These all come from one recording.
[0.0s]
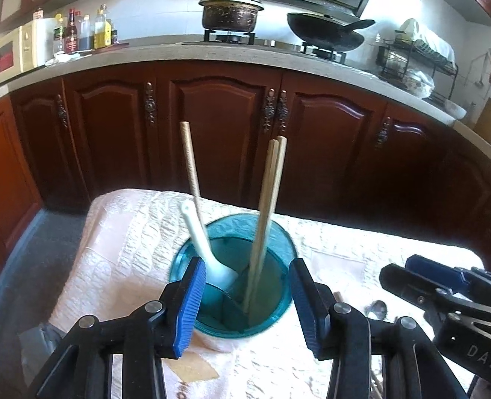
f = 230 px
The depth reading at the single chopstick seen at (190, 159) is 200 millimetres.
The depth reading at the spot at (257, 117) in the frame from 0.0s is 731 millimetres.
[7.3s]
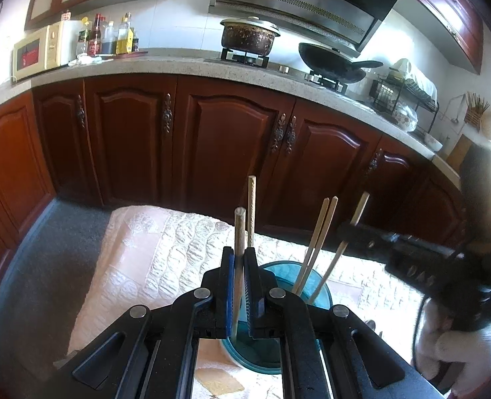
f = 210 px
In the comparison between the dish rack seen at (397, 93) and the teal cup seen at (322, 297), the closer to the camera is the teal cup.
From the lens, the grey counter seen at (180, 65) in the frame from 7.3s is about 519 millimetres away.
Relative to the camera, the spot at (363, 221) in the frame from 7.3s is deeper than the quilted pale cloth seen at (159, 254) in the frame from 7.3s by 678 millimetres.
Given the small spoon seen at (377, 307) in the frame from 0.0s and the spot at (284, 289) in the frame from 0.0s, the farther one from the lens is the small spoon seen at (377, 307) in the frame from 0.0s.
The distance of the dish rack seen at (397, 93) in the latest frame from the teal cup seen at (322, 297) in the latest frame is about 1279 millimetres.
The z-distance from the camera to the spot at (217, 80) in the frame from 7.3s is 572 millimetres.
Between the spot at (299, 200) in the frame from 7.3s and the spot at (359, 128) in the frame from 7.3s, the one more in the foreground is the spot at (359, 128) in the frame from 7.3s.
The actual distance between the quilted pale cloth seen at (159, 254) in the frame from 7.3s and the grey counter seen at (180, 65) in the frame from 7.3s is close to 555 millimetres.
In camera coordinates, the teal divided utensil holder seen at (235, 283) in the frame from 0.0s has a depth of 236 millimetres.
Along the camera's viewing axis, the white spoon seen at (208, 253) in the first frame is 231 millimetres out.
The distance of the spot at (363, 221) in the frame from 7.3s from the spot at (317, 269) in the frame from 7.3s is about 822 millimetres.
